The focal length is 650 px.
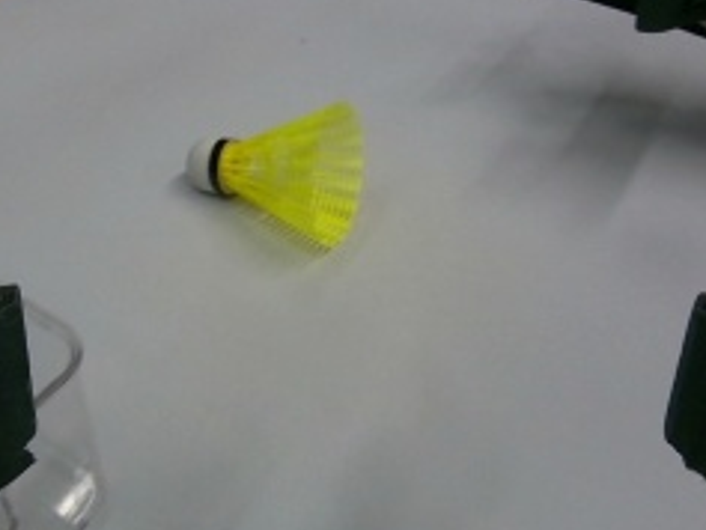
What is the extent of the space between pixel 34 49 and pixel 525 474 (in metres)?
0.365

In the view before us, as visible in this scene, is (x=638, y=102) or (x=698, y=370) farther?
(x=638, y=102)

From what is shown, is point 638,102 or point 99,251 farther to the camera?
point 638,102

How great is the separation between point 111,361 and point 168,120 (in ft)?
0.547

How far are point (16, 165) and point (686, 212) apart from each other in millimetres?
358

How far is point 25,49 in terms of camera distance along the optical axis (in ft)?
1.262

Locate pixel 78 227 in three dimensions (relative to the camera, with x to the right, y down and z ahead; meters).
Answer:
(-0.127, -0.017, 0.289)

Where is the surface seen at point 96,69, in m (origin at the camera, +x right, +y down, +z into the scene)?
(-0.156, -0.118, 0.382)

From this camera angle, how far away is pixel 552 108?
0.437m

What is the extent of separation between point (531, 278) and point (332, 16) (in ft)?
0.887

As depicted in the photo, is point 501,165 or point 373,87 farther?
point 373,87

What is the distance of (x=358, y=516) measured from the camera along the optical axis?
21.7cm

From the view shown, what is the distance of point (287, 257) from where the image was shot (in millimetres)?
299

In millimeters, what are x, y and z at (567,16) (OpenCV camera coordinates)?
(172, -201, 549)

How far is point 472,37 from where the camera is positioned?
49.3 cm

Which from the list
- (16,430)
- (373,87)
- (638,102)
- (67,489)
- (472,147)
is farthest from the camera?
(638,102)

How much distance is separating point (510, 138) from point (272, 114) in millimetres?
144

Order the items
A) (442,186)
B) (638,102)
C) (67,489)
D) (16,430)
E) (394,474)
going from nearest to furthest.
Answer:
(16,430) → (67,489) → (394,474) → (442,186) → (638,102)

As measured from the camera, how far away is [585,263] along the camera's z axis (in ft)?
1.086

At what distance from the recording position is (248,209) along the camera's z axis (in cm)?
31.8

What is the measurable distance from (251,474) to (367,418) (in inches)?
1.97

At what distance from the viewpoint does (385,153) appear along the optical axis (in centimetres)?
37.2

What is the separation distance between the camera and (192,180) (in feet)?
1.033
